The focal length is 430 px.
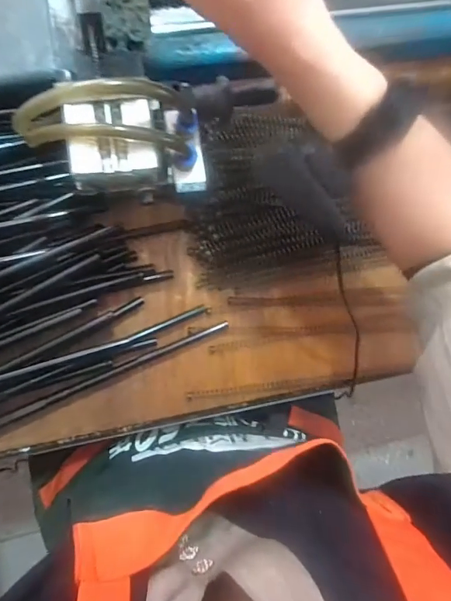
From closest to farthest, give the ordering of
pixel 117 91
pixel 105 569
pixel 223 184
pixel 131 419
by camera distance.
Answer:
pixel 105 569 → pixel 117 91 → pixel 223 184 → pixel 131 419

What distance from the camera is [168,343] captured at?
0.414 m

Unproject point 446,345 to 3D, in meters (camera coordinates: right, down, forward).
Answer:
(0.129, 0.027, 0.267)

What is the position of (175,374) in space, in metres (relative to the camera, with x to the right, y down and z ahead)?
(-0.049, 0.072, 0.420)

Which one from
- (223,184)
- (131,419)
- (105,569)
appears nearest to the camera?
(105,569)

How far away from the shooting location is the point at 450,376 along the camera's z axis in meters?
0.257

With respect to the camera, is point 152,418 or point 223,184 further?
point 152,418

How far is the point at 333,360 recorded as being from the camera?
439mm

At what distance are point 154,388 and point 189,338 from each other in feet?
0.194

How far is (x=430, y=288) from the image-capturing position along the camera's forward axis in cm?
29.6

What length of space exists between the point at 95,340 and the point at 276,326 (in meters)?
0.179

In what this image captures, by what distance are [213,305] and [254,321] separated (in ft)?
0.147

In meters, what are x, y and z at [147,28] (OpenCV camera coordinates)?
(-0.059, -0.202, 0.322)

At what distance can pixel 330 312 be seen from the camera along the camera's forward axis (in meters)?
0.445

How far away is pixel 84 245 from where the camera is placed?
1.296 feet

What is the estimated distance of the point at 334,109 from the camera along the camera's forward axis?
0.254 meters

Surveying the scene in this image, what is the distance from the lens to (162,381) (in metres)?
0.417

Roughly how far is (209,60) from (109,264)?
19.2 centimetres

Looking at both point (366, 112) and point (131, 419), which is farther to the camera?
point (131, 419)

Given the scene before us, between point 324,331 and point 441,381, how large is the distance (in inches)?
7.17

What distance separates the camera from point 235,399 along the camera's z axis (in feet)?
1.433

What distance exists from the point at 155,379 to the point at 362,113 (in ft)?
0.929
